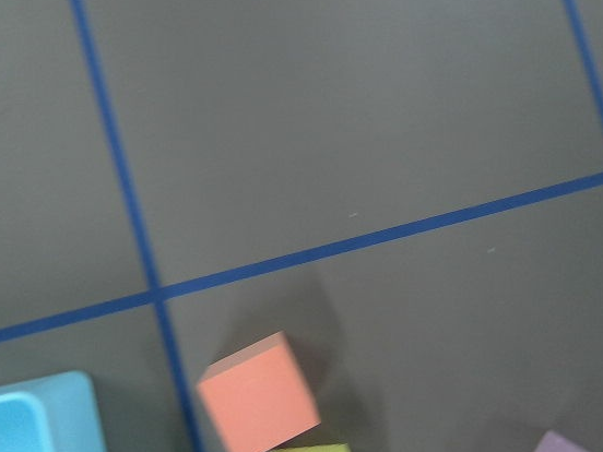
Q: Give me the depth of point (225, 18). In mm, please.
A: ~408 millimetres
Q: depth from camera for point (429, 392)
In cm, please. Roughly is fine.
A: ~40 centimetres
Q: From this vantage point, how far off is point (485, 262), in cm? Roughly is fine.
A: ~41 centimetres
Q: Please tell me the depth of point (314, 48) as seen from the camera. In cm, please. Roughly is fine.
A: ~41 centimetres
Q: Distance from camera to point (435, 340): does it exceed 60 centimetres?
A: no
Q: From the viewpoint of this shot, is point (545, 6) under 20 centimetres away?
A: no
